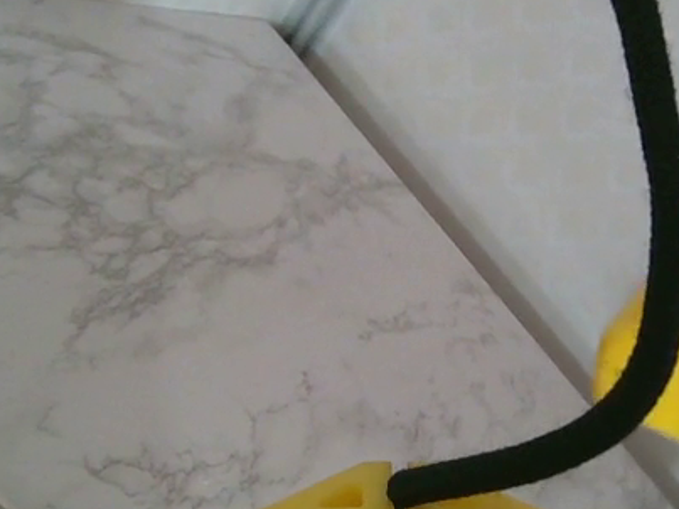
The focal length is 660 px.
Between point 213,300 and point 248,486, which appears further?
point 213,300

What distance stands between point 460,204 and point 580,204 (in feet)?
0.411

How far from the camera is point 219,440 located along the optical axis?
0.344 m

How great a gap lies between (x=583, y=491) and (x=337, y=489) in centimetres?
48.1

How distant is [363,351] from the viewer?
1.491 ft

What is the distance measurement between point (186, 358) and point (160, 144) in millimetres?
177

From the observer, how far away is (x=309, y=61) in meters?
0.738

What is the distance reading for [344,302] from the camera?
0.477 m

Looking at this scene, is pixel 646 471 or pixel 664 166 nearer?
pixel 664 166

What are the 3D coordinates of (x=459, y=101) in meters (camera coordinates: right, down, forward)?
(0.120, -0.151, 0.660)

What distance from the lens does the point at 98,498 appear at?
0.291 m

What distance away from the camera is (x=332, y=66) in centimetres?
74.1

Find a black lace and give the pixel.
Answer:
(668,233)

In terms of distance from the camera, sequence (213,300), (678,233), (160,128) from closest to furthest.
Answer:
(678,233) → (213,300) → (160,128)

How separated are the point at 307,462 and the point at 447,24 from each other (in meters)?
0.460

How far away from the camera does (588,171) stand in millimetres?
597

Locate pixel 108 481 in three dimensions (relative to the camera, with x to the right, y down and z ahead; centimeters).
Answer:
(-10.4, 10.2, 29.9)

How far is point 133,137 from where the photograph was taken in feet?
1.525
